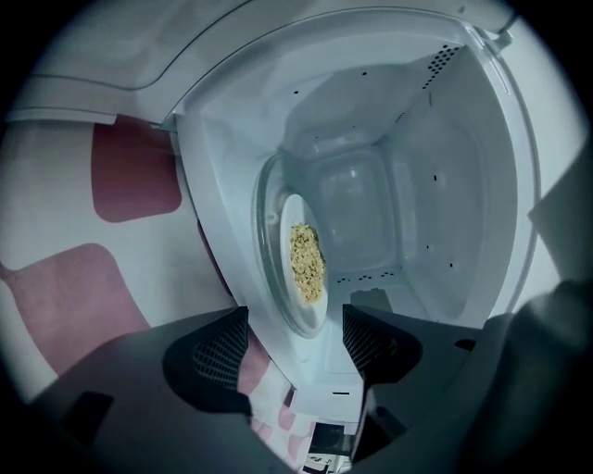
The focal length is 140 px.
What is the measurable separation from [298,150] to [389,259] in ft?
0.997

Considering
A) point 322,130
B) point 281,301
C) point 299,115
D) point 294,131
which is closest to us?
point 281,301

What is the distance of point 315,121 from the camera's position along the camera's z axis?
0.156 m

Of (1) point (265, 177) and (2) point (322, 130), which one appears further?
(2) point (322, 130)

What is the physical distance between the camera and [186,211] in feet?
0.301

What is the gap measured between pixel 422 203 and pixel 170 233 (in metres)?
0.317

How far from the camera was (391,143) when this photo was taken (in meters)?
0.194

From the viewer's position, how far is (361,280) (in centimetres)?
29.7

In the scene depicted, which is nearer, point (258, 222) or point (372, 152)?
point (258, 222)

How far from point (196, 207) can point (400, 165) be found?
29.8cm

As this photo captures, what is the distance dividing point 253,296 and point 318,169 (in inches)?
10.92

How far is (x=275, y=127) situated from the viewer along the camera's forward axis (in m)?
0.126

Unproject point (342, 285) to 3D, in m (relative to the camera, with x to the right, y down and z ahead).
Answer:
(0.106, 0.112, 0.301)

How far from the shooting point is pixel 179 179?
3.46 inches

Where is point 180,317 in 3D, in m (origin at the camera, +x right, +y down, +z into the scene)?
(-0.076, 0.053, 0.069)

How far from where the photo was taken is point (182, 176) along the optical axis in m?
0.090

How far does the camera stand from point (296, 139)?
0.180 meters
